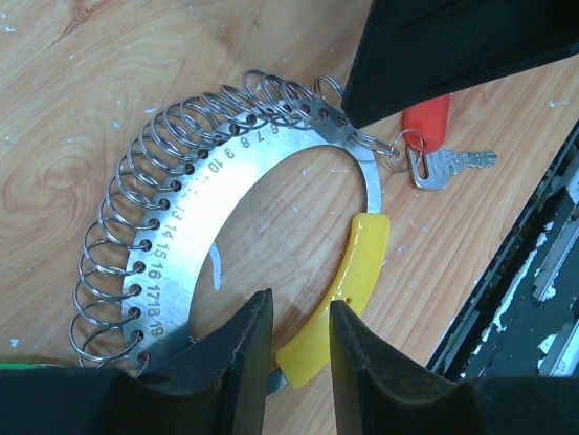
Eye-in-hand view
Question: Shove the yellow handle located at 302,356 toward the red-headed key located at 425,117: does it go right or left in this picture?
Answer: right

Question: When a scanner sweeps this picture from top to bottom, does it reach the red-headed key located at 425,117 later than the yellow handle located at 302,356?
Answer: no

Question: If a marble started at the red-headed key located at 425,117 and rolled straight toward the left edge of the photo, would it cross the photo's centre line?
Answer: yes

